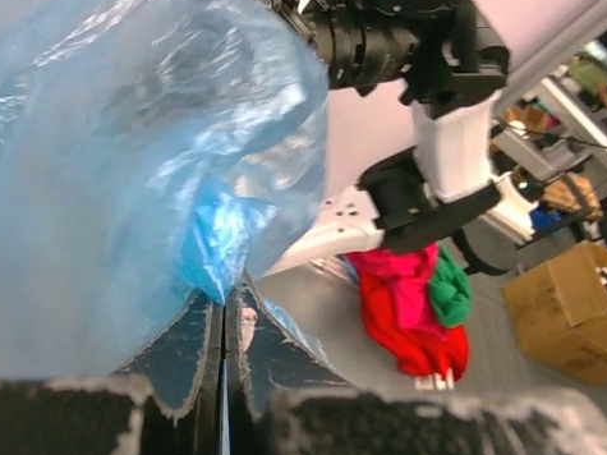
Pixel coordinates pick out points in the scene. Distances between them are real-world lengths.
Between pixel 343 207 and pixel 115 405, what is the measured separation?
0.571 m

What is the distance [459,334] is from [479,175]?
0.502 m

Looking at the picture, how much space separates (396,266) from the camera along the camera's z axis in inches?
36.60

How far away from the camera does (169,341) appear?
0.091 meters

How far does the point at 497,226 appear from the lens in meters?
1.371

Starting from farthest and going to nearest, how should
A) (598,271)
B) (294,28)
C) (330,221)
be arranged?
(598,271), (330,221), (294,28)

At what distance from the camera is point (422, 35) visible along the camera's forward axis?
0.348 meters

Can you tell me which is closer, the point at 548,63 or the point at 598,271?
the point at 548,63

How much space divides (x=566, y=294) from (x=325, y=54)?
2.824 m

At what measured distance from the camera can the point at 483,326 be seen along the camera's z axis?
9.103 ft

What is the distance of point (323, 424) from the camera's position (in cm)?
3.2

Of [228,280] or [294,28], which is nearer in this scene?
[228,280]

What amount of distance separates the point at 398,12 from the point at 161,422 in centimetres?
31.1

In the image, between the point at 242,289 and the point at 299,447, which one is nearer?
the point at 299,447

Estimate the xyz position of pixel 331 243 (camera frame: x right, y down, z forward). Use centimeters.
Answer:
(2.7, 1.6, 58.8)

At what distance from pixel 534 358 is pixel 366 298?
2285 mm

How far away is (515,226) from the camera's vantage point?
1.347 metres

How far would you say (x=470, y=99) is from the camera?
392mm

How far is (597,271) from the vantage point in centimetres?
277.0

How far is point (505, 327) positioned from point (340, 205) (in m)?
2.534

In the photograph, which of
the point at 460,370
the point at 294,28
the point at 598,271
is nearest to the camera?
the point at 294,28

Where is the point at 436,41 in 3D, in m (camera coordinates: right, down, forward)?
(0.082, -0.116, 0.353)

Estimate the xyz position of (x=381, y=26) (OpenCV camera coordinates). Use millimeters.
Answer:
(44, -117, 325)
